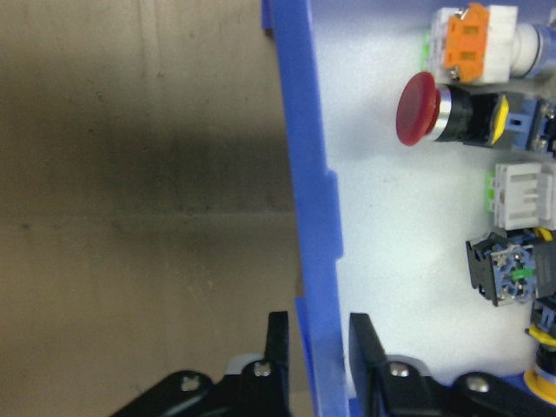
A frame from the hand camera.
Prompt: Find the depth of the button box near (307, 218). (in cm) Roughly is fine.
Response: approx. 14 cm

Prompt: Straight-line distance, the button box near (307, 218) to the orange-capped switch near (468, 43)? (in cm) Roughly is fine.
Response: approx. 13 cm

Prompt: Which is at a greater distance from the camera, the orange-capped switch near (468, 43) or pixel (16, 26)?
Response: pixel (16, 26)

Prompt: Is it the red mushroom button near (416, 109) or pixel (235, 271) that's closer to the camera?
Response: the red mushroom button near (416, 109)

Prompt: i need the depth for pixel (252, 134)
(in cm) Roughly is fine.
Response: approx. 26 cm

